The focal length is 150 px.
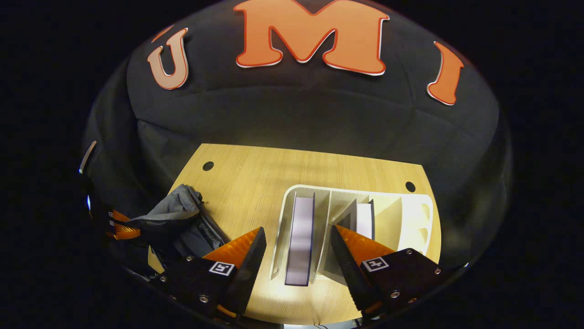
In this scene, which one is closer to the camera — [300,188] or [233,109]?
[300,188]

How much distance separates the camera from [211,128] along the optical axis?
554 millimetres

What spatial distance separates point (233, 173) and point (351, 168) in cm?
45.7

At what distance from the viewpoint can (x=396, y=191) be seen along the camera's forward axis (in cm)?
44.2

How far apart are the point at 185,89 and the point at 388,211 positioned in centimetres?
77.3

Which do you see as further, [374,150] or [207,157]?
[207,157]

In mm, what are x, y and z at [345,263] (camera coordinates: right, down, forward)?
(42, 86, 87)

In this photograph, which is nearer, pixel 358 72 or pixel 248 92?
pixel 358 72

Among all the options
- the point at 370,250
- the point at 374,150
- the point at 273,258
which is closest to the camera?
the point at 370,250

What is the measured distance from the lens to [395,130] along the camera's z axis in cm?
40.0

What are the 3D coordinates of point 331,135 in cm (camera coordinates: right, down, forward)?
(14.0, -13.3, 50.1)

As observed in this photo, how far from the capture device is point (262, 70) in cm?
30.2

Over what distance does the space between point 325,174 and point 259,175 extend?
24.1 cm

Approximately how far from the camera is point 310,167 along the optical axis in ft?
1.793

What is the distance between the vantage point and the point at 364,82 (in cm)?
28.7

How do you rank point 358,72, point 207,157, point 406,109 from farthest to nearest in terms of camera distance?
point 207,157 → point 406,109 → point 358,72

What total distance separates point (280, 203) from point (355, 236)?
35.3 centimetres

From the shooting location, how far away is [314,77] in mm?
310

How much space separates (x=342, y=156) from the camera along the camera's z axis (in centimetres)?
57.8

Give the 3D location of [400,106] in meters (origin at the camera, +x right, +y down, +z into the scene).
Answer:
(0.327, -0.211, 0.315)

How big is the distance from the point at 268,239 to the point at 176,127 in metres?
0.755

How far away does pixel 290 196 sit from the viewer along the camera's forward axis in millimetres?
284

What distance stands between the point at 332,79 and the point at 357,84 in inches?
2.70
